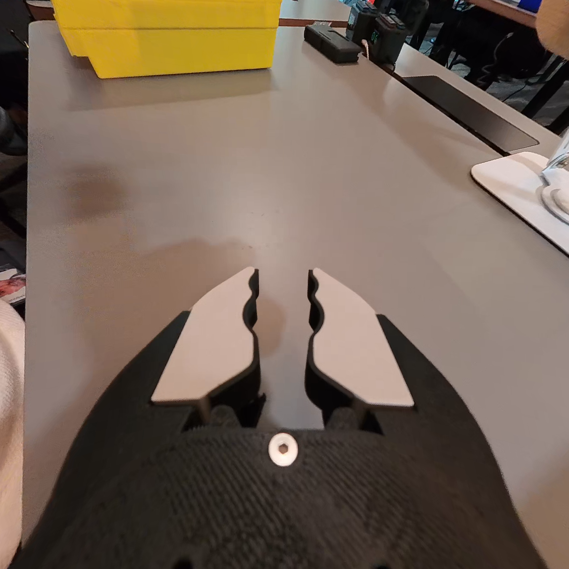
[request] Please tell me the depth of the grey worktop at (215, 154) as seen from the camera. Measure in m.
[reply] 0.277
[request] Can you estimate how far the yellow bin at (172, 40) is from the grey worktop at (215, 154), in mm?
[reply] 198
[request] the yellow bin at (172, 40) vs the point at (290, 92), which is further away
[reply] point at (290, 92)
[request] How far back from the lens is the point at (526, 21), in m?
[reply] 1.076
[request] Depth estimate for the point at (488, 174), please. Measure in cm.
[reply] 31.8
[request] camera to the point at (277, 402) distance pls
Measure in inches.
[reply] 6.0
